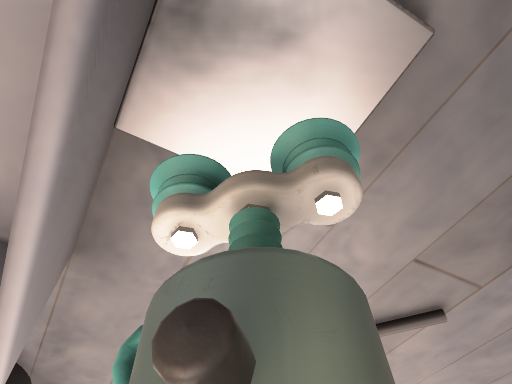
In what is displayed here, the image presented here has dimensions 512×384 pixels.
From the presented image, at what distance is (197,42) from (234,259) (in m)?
0.130

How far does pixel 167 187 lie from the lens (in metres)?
0.119

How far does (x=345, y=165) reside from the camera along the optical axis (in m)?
0.108

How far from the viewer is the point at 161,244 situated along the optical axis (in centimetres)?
12.0

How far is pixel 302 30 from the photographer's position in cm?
16.3

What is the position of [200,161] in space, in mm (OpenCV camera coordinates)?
(-20, -11, 127)

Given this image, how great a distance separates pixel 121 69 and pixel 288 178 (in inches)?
3.32

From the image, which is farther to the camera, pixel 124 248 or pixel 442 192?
pixel 124 248

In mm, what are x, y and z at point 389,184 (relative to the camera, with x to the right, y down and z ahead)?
(89, -5, 236)

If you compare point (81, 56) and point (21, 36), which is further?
point (21, 36)

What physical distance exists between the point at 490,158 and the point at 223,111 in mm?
173

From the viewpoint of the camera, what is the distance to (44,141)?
97 mm

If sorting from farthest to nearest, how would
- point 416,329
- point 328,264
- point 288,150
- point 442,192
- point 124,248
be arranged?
point 416,329, point 124,248, point 442,192, point 288,150, point 328,264

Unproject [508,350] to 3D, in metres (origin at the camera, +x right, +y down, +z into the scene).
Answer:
(0.268, 0.168, 0.375)

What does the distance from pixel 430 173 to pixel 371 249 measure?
75mm

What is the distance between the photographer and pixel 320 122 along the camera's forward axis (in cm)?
12.0

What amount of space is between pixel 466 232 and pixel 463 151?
0.076 meters

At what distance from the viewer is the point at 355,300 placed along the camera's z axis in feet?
0.222

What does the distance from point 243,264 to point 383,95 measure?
0.493 feet

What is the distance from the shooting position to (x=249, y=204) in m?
0.110

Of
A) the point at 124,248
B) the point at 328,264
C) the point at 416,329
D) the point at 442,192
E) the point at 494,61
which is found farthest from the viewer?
the point at 416,329

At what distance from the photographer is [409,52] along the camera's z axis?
170mm
